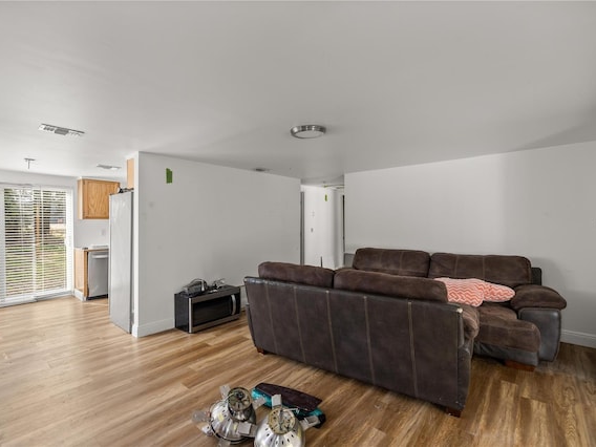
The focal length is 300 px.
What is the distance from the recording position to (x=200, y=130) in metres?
2.74

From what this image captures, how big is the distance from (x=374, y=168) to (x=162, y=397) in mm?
4042

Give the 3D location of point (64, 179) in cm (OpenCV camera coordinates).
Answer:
(-429, -80, 547)

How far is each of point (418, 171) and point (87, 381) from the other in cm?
461

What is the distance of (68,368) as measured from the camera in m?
2.77

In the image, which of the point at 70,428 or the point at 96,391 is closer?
the point at 70,428

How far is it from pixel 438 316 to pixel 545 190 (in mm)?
2701

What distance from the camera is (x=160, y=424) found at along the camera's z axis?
199 centimetres

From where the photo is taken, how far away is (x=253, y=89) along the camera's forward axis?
189cm

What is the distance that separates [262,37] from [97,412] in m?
2.64

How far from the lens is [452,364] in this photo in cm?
198

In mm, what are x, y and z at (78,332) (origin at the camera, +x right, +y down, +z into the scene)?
(-2742, 1356, 3720)

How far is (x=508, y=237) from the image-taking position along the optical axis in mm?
3745

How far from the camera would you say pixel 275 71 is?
1.67 meters

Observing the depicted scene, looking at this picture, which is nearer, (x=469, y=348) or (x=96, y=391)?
(x=469, y=348)

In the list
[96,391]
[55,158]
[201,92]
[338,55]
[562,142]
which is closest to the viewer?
[338,55]

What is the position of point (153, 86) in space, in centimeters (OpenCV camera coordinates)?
(-89, -84, 184)

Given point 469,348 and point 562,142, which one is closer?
point 469,348

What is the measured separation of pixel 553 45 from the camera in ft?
4.69

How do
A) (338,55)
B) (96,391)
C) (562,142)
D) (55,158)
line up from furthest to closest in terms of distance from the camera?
(55,158) > (562,142) > (96,391) > (338,55)

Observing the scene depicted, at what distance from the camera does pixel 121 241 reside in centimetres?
384

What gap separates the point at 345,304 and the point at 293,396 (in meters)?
0.77

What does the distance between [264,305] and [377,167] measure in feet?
9.61
